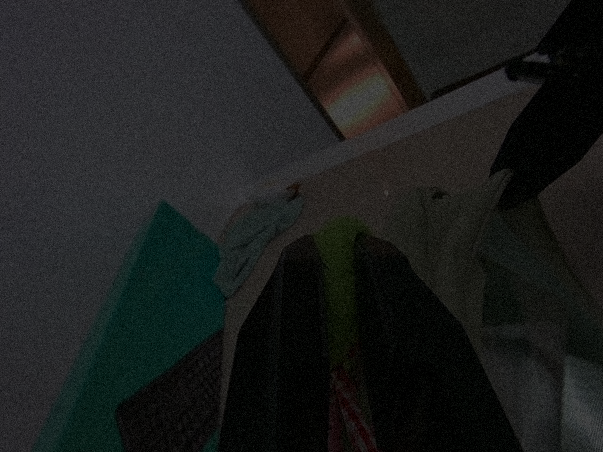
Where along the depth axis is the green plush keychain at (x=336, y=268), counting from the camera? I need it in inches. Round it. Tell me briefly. I'd say 4 inches.
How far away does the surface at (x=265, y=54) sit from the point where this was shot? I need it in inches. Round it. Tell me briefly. 43 inches or so.
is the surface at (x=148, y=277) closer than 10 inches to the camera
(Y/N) N.
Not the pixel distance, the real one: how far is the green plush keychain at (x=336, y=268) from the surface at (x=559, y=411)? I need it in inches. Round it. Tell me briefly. I'd say 7 inches.
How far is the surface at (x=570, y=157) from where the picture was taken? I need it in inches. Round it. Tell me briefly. The surface at (x=570, y=157) sits about 7 inches away.
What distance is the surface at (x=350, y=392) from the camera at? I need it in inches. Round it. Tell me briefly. Its depth is about 4 inches.
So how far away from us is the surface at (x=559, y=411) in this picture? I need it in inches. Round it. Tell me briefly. It's 8 inches away.
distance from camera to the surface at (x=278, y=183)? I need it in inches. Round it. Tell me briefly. Approximately 27 inches.
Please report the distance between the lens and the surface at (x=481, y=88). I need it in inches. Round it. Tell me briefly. It's 22 inches away.
